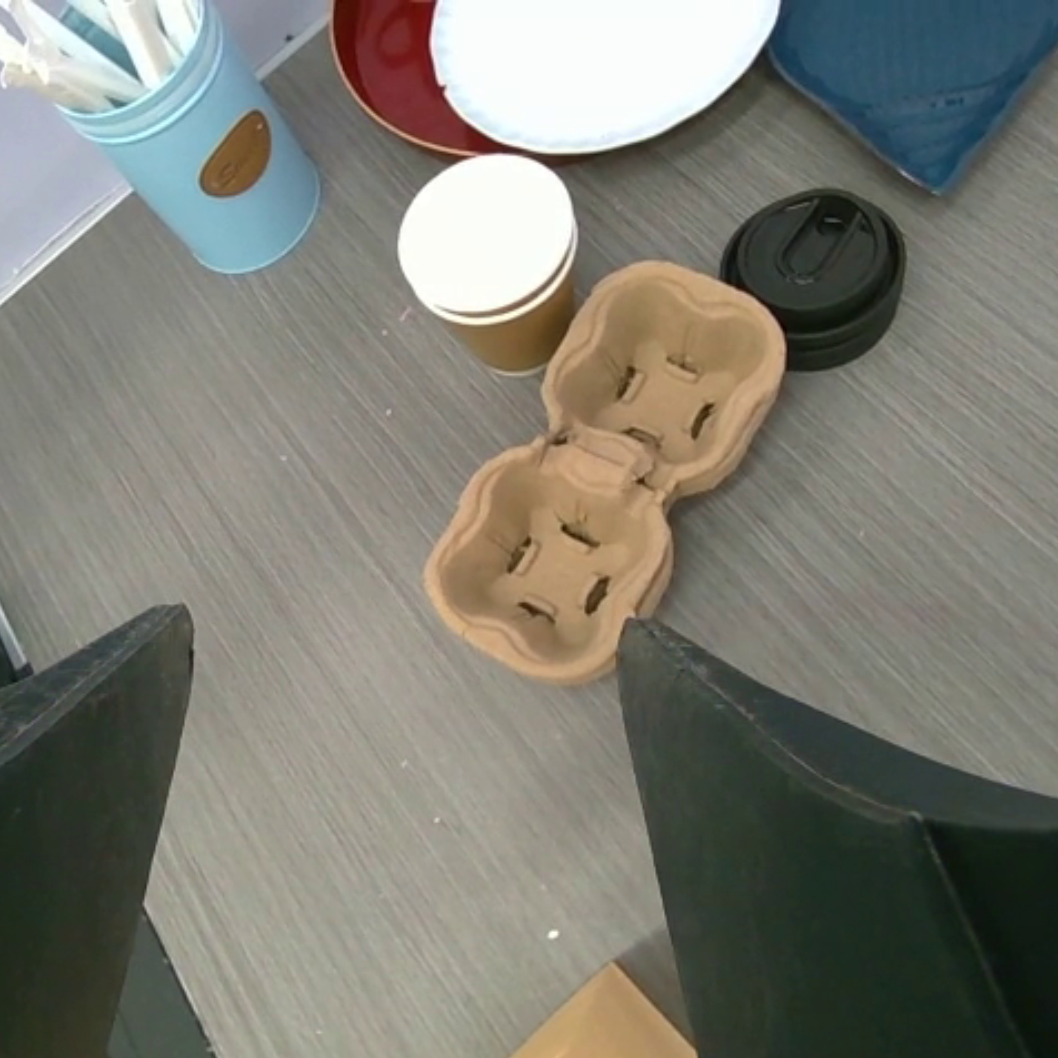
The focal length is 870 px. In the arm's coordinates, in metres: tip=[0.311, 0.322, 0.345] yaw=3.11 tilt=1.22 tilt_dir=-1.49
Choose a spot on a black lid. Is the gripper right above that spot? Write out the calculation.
Black lid: pixel (821, 256)
Going straight down, the gripper lands at: (591, 768)
Gap right in the image ≈ 0.135 m
Gap up in the image ≈ 0.244 m
Image right, in the arm's axes = (cos(yaw), sin(yaw)) = (cos(3.11), sin(3.11)) = (-1.000, 0.032)
Image up, in the arm's axes = (-sin(yaw), cos(yaw)) = (-0.032, -1.000)
Move = gap right × image right + gap up × image up = 0.135 × (-1.000, 0.032) + 0.244 × (-0.032, -1.000) = (-0.143, -0.240) m
Goal = tip + move = (0.311, 0.322) + (-0.143, -0.240) = (0.168, 0.082) m
Distance to move = √((-0.143)² + (-0.240)²) = 0.279 m
Lined up (within 0.02 m)? 0.279 ≥ 0.02, so no
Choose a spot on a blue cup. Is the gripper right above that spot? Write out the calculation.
Blue cup: pixel (203, 145)
Going straight down, the gripper lands at: (591, 768)
Gap right in the image ≈ -0.187 m
Gap up in the image ≈ 0.339 m
Image right, in the arm's axes = (cos(yaw), sin(yaw)) = (cos(3.11), sin(3.11)) = (-1.000, 0.032)
Image up, in the arm's axes = (-sin(yaw), cos(yaw)) = (-0.032, -1.000)
Move = gap right × image right + gap up × image up = -0.187 × (-1.000, 0.032) + 0.339 × (-0.032, -1.000) = (0.176, -0.345) m
Goal = tip + move = (0.311, 0.322) + (0.176, -0.345) = (0.487, -0.023) m
Distance to move = √(0.176² + (-0.345)²) = 0.387 m
Lined up (within 0.02 m)? 0.387 ≥ 0.02, so no
